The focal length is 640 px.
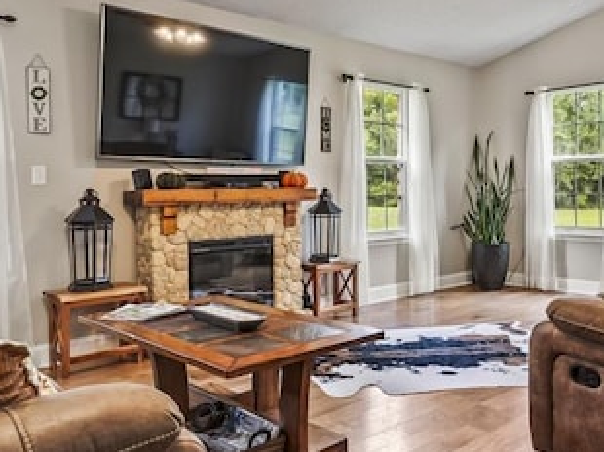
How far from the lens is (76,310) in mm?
4210

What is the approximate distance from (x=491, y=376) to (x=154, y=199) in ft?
7.76

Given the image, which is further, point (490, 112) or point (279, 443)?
point (490, 112)

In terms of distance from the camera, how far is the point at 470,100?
686cm

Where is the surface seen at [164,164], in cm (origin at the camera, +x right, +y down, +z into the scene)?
(-95, -44, 468)

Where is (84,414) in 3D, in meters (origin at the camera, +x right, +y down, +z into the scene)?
(-0.38, 0.33, 1.23)

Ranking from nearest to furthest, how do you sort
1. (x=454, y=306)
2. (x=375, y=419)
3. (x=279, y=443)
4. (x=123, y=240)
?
(x=279, y=443) → (x=375, y=419) → (x=123, y=240) → (x=454, y=306)

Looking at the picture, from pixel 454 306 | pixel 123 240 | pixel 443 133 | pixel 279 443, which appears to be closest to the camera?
pixel 279 443

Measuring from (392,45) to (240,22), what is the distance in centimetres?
161

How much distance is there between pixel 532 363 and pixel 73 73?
336 centimetres

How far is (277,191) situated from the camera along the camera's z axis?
4913 mm

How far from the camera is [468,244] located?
22.5 feet

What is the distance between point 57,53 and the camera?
4.22 m

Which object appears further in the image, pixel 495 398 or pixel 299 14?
pixel 299 14

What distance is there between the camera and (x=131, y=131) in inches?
174

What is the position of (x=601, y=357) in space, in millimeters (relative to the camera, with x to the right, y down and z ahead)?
(1034, 454, 2147)

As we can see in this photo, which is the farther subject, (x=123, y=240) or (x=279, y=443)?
(x=123, y=240)

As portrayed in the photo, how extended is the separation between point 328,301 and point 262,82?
6.33 ft

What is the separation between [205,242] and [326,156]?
146 centimetres

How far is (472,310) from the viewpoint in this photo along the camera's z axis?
5.39m

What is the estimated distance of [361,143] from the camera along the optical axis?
5.67 metres

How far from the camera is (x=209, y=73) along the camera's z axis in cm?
463

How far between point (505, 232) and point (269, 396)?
4.54 meters
